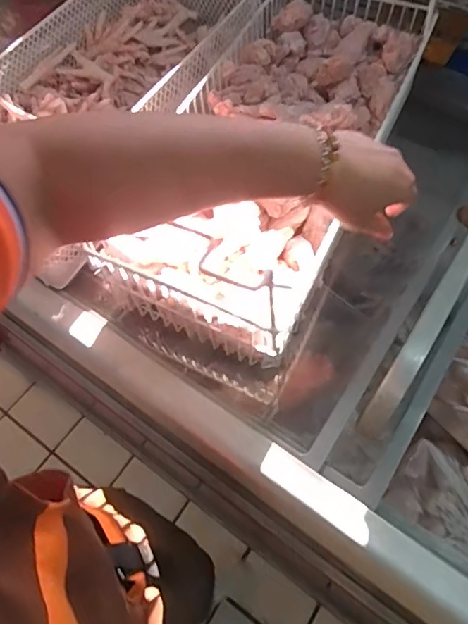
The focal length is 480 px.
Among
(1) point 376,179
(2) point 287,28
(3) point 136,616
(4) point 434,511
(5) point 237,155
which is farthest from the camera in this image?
(4) point 434,511

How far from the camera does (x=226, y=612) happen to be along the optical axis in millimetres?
1224

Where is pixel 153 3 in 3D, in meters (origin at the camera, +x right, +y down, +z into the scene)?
(-0.158, -0.605, 0.892)

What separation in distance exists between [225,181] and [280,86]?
1.574 ft

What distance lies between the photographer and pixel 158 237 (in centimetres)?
62.8

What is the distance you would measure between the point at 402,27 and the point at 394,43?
0.249 ft

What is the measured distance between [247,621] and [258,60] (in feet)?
4.026

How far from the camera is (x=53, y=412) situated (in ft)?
4.749

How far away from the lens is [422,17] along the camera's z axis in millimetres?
761

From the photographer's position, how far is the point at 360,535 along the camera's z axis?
589 millimetres

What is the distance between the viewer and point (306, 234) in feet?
2.164

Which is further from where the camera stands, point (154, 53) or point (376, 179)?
point (154, 53)

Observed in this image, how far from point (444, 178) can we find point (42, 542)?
891 mm

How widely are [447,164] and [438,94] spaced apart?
133mm

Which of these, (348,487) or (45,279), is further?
(45,279)

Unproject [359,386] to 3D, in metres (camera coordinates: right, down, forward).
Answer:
(0.166, 0.095, 0.661)

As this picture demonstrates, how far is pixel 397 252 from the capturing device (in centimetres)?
94.0

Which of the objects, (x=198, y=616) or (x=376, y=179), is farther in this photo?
(x=198, y=616)

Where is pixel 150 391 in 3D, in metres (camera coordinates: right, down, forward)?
(-0.115, 0.104, 0.665)

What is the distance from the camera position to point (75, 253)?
0.719 meters

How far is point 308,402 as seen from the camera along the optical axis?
38.16 inches

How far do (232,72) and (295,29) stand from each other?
0.157 m

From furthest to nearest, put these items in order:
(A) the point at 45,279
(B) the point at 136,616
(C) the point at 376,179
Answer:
(A) the point at 45,279 → (B) the point at 136,616 → (C) the point at 376,179
